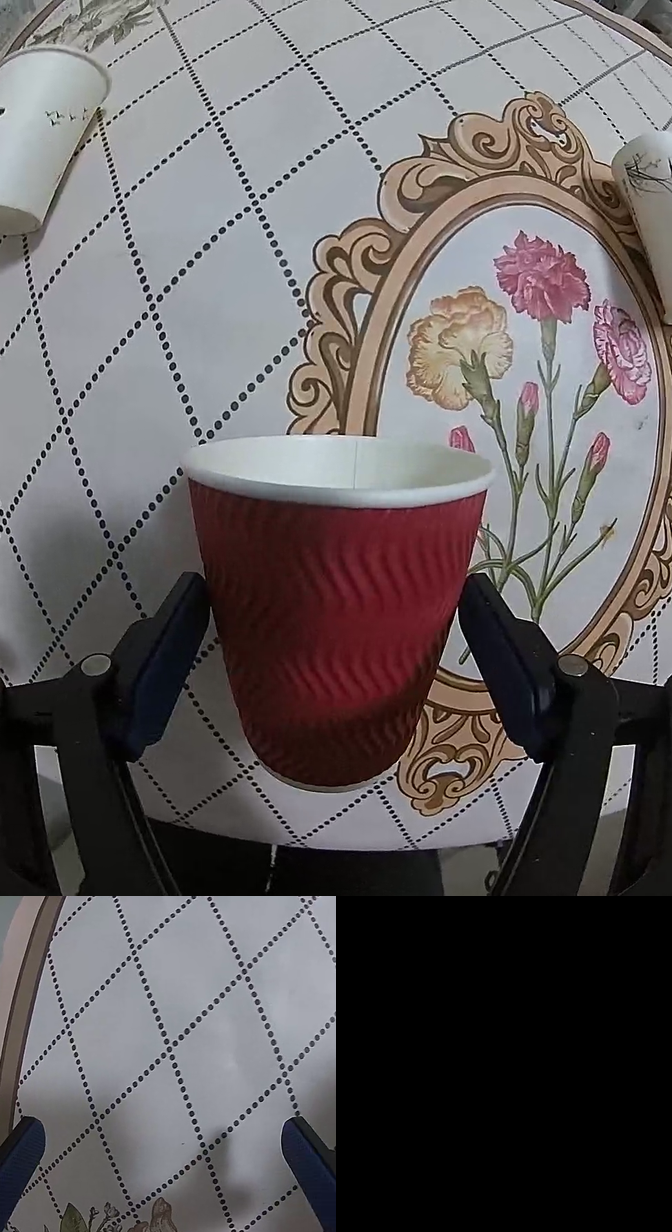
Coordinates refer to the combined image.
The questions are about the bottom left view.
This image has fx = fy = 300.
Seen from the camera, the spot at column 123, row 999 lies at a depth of one hundred seventy-four millimetres.
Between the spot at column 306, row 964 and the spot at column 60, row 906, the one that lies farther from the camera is the spot at column 60, row 906.
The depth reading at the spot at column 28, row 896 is one hundred eighty-seven millimetres.
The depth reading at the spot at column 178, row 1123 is one hundred sixty-eight millimetres.
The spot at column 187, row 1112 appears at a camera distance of one hundred sixty-seven millimetres.
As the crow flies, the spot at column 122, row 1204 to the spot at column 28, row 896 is two hundred thirty-five millimetres.
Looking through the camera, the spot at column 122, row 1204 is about one hundred seventy-five millimetres away.
